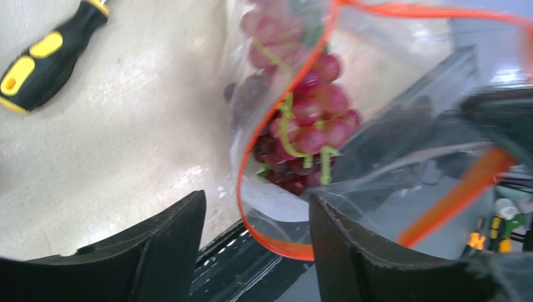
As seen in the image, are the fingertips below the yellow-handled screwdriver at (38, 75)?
Yes.
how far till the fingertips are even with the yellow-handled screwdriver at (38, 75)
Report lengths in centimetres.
Approx. 9 centimetres.
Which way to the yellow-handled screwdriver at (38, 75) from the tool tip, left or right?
Left.
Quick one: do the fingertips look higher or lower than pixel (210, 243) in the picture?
Higher.
